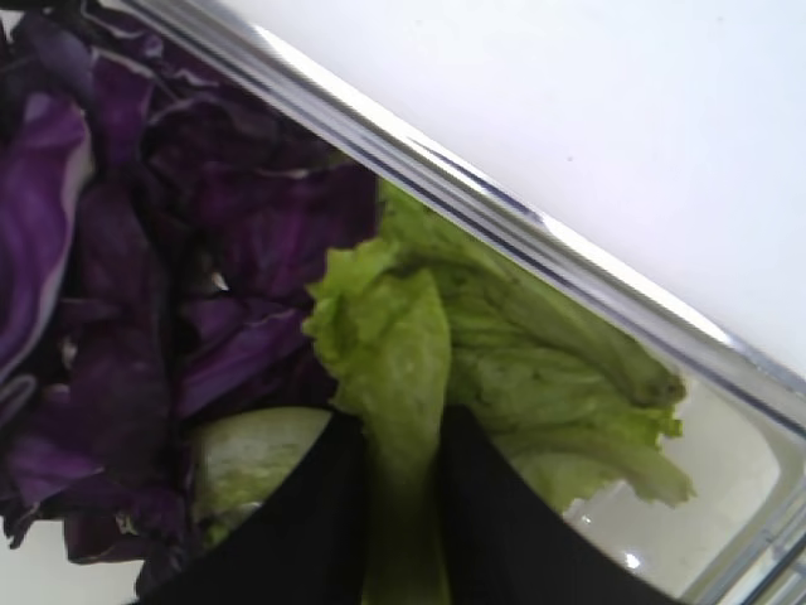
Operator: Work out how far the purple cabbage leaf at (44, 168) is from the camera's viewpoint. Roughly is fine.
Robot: 0.12m from the camera.
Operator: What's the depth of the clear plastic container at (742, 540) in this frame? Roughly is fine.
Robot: Somewhere near 0.14m.
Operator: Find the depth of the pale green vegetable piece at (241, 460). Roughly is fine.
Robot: I'd estimate 0.14m.
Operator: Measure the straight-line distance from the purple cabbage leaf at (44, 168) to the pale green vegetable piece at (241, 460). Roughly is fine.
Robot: Roughly 0.07m in a straight line.
